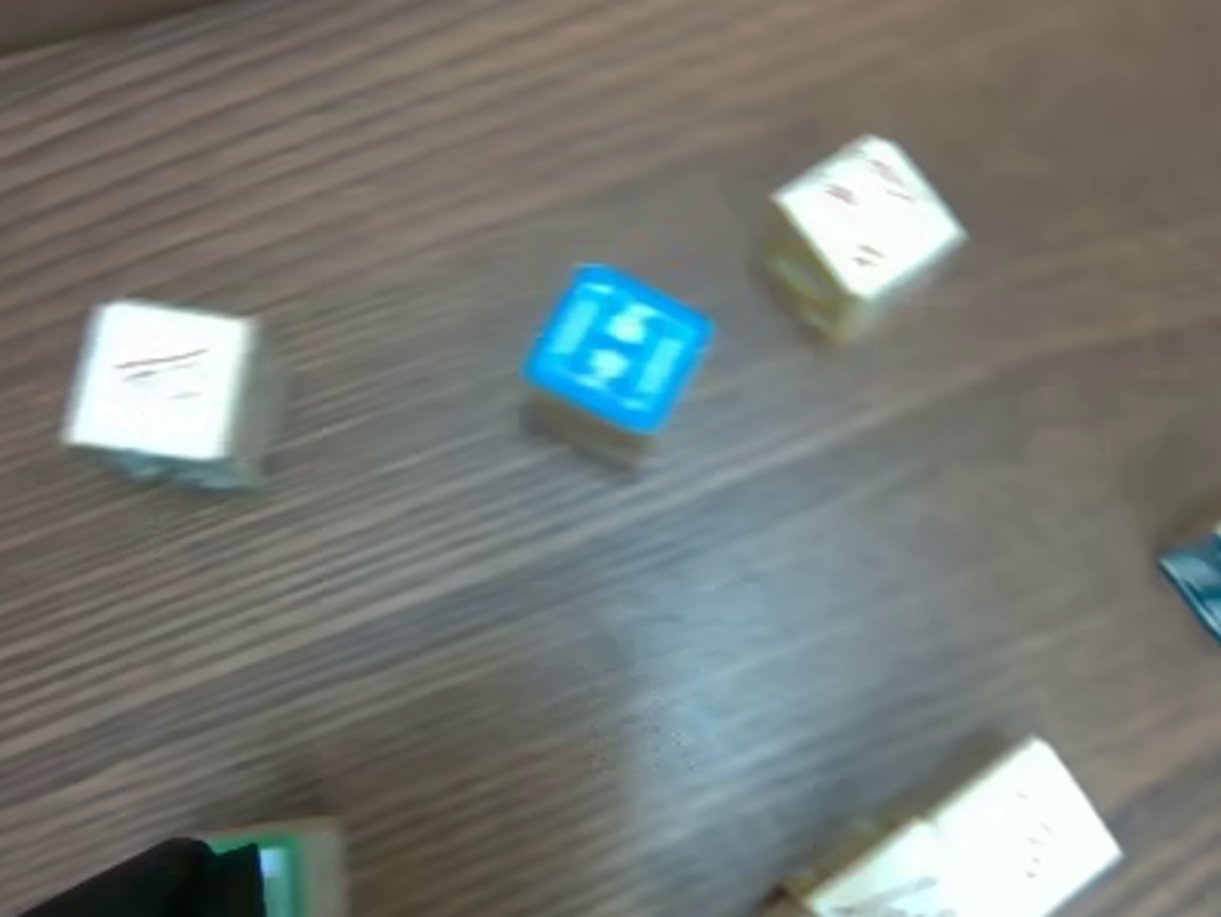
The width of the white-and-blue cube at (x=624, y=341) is 3.1 centimeters.
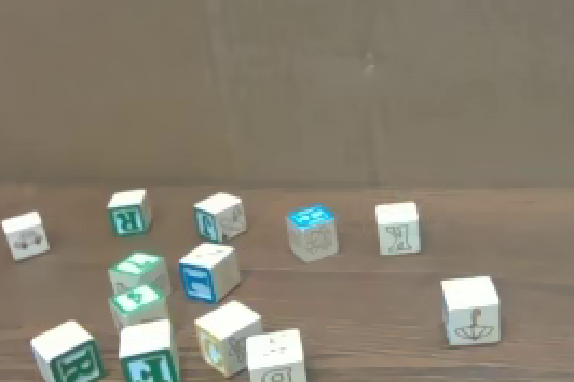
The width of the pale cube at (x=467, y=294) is 3.2 centimeters.
